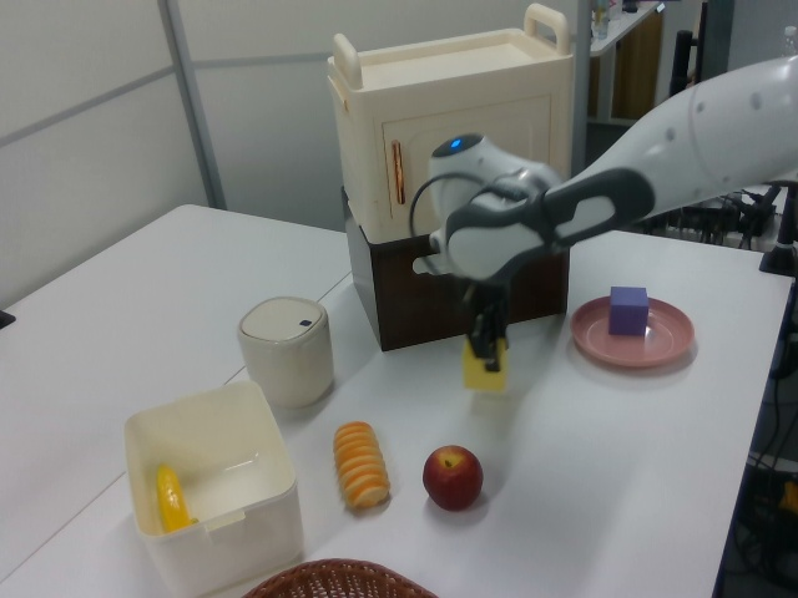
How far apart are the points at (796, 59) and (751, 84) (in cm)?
3.9
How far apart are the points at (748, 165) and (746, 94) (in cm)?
6.2
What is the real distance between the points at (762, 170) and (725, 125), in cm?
5.4
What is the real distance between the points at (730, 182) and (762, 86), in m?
0.09
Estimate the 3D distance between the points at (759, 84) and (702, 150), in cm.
7.2
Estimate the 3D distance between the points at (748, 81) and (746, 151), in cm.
6.0
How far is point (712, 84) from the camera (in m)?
0.70
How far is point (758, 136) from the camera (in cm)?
66.0
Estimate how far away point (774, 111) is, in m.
0.65
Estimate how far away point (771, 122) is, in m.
0.65
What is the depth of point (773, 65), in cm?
66.0
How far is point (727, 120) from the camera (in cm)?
67.4
